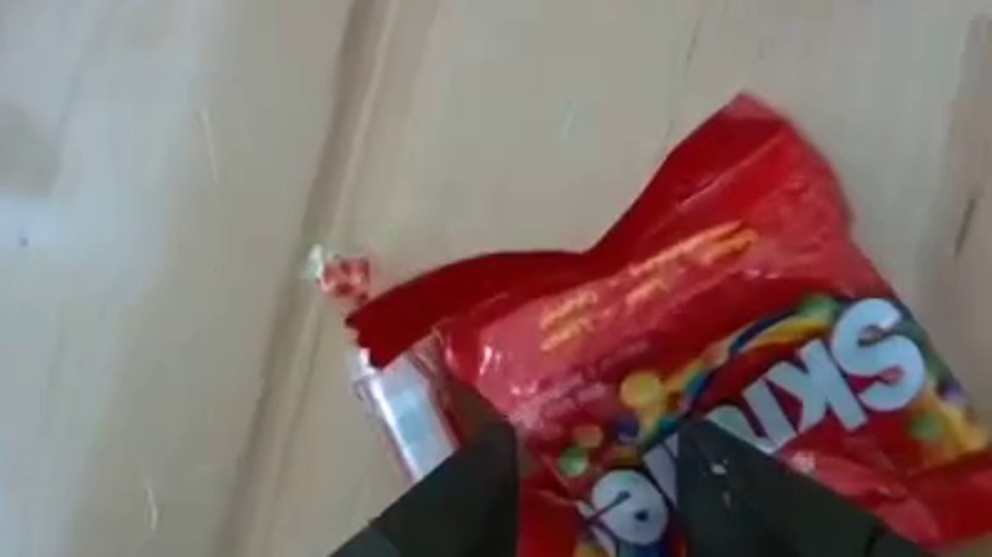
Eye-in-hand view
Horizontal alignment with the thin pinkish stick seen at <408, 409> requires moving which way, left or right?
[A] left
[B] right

A

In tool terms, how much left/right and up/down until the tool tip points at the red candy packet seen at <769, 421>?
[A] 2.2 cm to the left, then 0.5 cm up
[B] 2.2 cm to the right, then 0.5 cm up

B

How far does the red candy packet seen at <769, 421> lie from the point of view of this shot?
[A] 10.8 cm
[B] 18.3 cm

A

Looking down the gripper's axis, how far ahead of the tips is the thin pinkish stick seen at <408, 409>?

1.3 cm.

